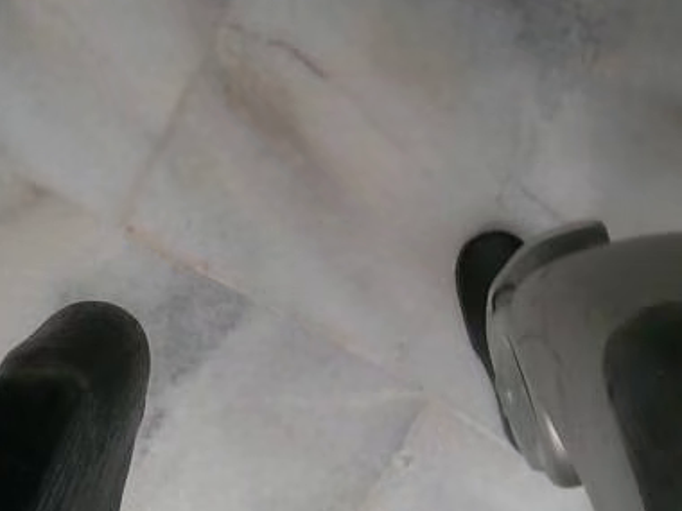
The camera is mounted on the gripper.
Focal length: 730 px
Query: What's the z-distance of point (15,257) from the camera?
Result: That's 0.637 meters.
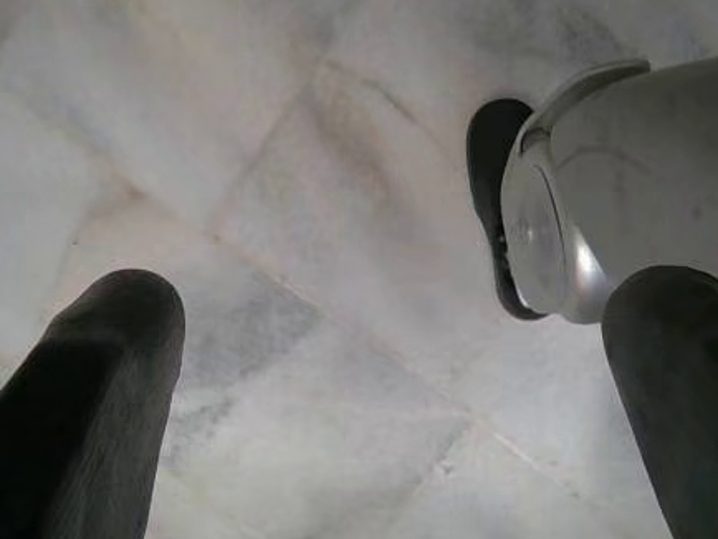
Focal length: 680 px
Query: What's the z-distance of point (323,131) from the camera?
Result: That's 0.591 meters.
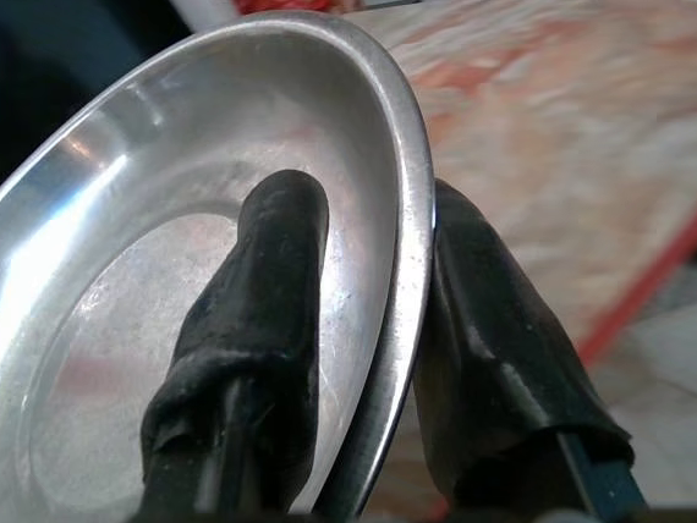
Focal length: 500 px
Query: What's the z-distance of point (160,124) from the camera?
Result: That's 0.176 meters.
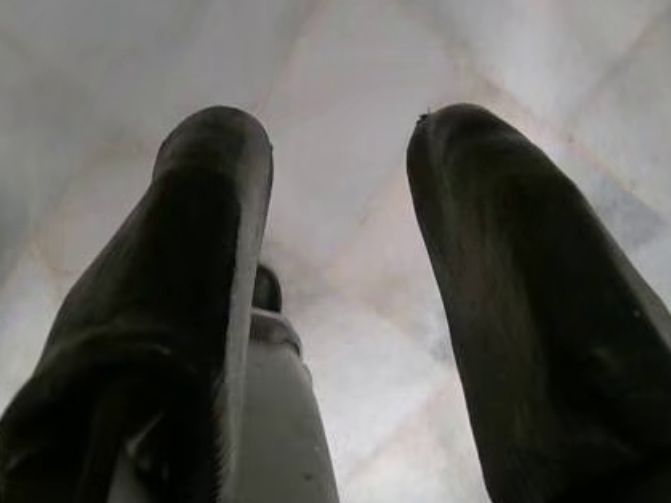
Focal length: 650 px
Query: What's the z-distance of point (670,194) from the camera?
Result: That's 0.626 meters.
